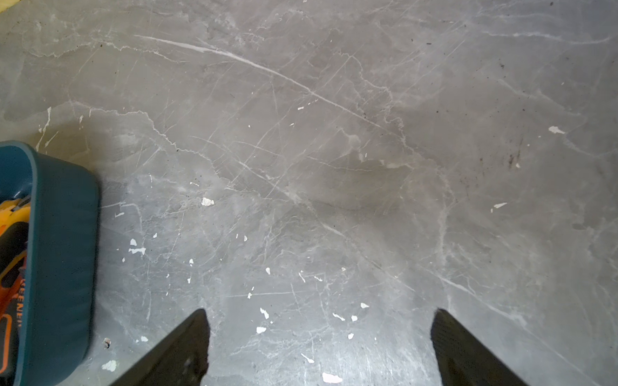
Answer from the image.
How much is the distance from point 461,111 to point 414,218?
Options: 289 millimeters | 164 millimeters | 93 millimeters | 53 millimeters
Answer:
93 millimeters
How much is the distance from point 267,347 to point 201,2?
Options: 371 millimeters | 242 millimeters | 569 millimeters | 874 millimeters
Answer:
371 millimeters
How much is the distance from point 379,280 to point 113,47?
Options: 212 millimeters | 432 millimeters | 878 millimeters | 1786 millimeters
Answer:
432 millimeters
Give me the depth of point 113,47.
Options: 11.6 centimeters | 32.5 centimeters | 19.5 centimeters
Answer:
32.5 centimeters
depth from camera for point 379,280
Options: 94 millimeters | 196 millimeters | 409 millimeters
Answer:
196 millimeters
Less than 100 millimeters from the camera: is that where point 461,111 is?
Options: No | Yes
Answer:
No
